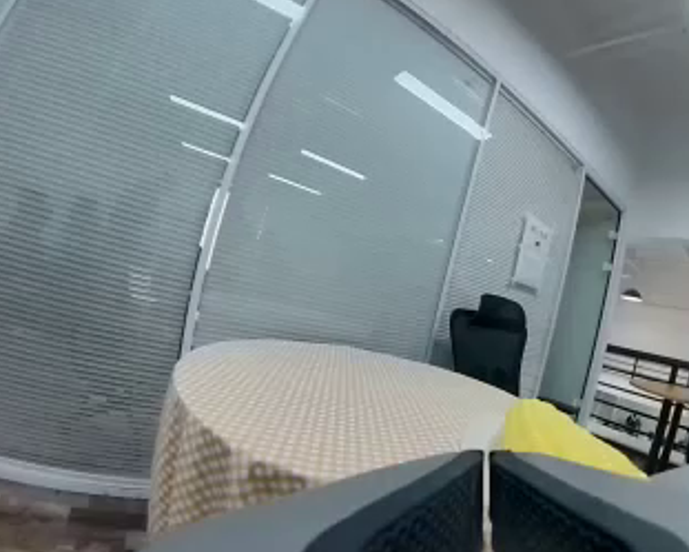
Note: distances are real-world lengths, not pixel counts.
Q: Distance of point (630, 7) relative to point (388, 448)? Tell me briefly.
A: Somewhere around 3.08 metres.
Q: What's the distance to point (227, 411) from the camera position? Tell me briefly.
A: About 0.58 metres from the camera.
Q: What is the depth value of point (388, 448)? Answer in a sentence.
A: I'd say 0.54 metres.
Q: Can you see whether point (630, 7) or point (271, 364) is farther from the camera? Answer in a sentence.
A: Point (630, 7) is the farther one.
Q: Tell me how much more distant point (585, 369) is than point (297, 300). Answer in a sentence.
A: I'd say 1.05 metres.
